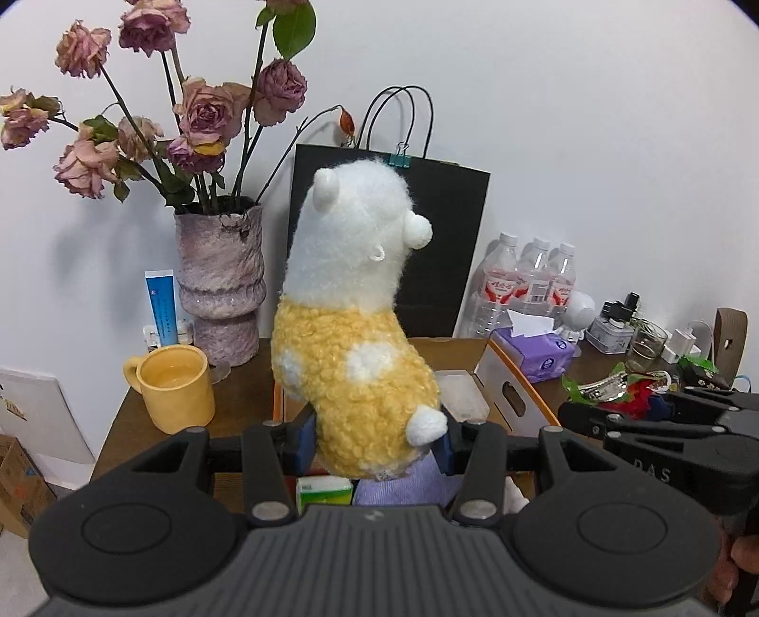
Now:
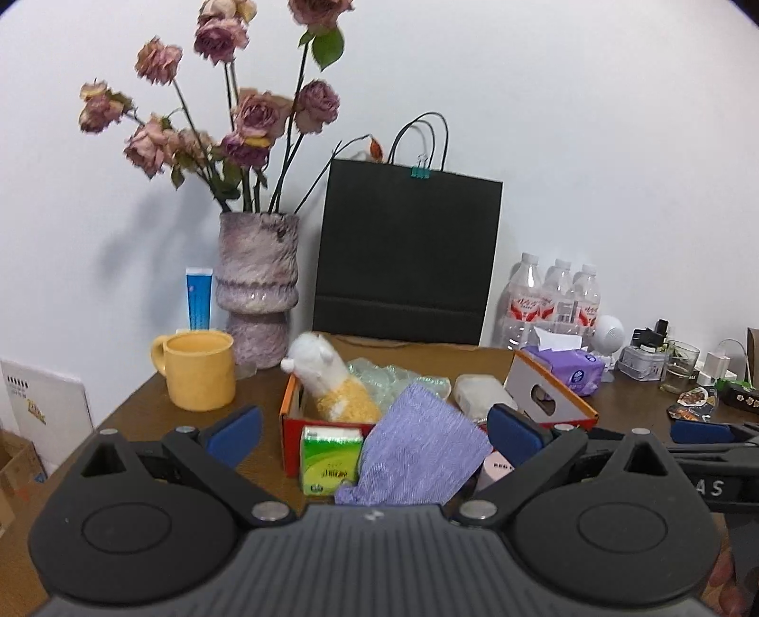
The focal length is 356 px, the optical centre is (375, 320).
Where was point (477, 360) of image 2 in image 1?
[450, 351]
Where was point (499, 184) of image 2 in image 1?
[486, 174]
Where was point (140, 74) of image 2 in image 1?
[63, 70]
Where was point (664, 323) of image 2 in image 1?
[635, 297]
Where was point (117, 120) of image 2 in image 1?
[45, 127]
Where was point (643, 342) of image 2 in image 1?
[612, 316]
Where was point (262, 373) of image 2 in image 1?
[236, 371]
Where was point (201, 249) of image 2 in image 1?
[159, 241]
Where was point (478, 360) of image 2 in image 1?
[451, 352]
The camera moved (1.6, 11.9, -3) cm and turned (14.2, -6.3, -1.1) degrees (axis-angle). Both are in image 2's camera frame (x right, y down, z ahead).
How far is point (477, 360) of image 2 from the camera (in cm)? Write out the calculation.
Same point in image 1: (450, 351)
Lens distortion: small
With the camera's turn undone = (450, 351) rotated by (-14.2, 6.3, 1.1) degrees = (496, 448)
Shift in y = 448 - 360 = 88 px
Pixels from centre = 448 - 320 = 128 px
Depth = (focal length × move down - pixels from centre × move ahead) / shift = (356 × 11.9 - 128 × (-3)) / 88 = (4236.4 - (-384)) / 88 = 4620.4 / 88 = 52.5 cm
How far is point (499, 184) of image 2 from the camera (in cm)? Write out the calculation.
Same point in image 1: (486, 174)
Lens distortion: too large to triangulate
Estimated depth ≈ 47.4 cm
